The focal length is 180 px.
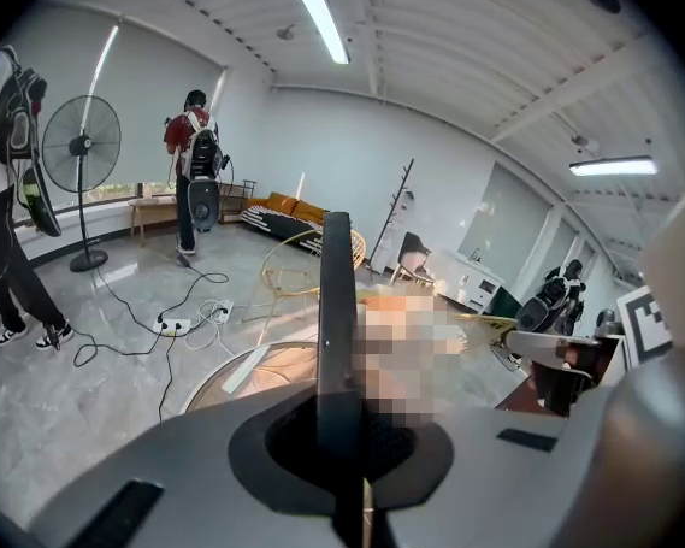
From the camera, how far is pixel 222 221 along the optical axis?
2.754 meters

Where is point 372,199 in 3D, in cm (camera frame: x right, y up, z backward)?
(49.9, 122.9, -288.8)

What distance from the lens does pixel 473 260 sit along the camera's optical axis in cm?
272.7

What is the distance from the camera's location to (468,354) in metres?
1.656

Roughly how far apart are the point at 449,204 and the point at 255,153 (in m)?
3.566

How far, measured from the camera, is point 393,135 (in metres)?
2.504

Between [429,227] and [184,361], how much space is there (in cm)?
329.8

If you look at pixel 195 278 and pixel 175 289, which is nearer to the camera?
pixel 175 289

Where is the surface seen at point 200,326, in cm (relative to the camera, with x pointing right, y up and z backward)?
(-87.9, -32.2, -91.5)

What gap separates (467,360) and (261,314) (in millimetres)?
1983

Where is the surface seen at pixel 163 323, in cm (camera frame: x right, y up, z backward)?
(-106.4, -28.1, -77.5)

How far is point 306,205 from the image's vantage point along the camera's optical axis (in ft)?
9.825

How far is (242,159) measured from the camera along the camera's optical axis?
2835mm

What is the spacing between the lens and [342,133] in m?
2.643

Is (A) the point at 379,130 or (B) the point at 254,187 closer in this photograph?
(A) the point at 379,130

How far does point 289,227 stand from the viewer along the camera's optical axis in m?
2.651

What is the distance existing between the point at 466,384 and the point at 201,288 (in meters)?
2.344

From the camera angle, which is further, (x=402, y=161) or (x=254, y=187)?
(x=254, y=187)

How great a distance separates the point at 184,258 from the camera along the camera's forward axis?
1.443 metres

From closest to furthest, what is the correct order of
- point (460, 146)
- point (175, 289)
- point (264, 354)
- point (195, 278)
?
point (264, 354) < point (175, 289) < point (195, 278) < point (460, 146)

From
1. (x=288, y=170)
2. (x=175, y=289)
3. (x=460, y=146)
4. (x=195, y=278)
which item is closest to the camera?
(x=175, y=289)

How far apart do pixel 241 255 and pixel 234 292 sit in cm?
76.9

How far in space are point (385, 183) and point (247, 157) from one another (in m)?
2.608
